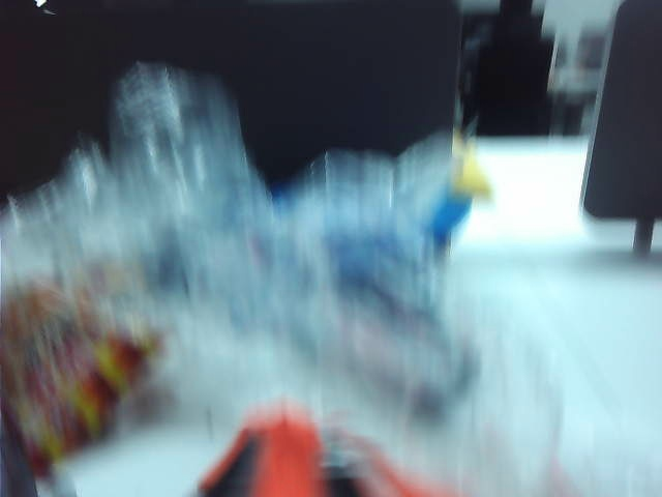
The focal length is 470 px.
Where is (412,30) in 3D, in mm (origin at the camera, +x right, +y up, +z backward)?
(100, 288, -629)

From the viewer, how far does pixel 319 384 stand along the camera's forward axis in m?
0.458

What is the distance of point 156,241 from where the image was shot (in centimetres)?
44.5

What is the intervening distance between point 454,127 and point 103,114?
515 mm

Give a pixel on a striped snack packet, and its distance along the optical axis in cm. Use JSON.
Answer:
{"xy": [62, 374], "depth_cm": 40.2}

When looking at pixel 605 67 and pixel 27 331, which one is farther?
pixel 605 67

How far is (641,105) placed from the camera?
2.061 feet

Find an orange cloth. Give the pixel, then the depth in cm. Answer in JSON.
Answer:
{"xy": [301, 460], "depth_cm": 35.8}

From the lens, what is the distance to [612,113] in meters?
0.634

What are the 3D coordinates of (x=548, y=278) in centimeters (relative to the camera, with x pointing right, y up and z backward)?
(30.3, -4.4, -67.6)

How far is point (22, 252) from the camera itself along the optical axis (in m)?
0.546

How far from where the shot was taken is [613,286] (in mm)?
646

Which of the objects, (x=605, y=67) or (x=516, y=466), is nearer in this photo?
(x=516, y=466)

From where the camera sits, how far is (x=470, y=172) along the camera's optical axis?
96.8 centimetres

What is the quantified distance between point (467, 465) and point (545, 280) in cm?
38.5

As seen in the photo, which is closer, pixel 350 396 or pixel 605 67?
pixel 350 396

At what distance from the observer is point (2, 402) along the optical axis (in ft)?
1.314

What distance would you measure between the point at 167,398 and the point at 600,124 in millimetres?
630

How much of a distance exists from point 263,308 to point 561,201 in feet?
2.696
